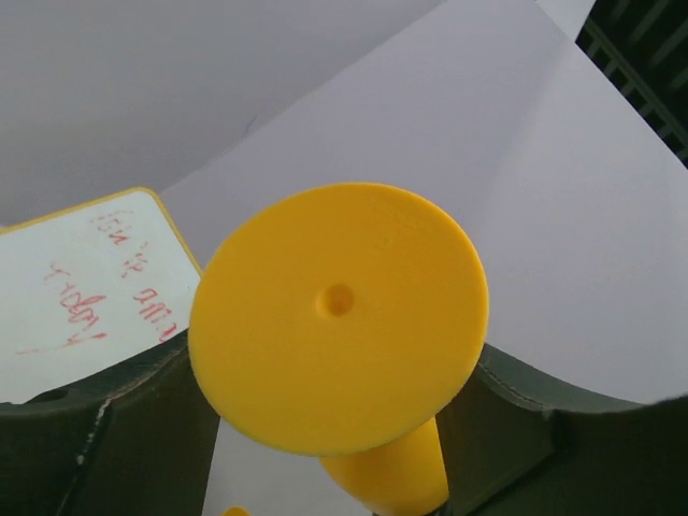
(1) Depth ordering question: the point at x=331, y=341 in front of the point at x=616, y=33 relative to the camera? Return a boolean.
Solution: True
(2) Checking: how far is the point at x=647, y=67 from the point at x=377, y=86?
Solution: 208.8cm
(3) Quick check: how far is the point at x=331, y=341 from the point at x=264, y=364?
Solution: 1.6cm
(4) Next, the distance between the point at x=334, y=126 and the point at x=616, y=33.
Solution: 217.8cm
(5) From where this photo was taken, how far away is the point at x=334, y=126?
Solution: 76.5cm
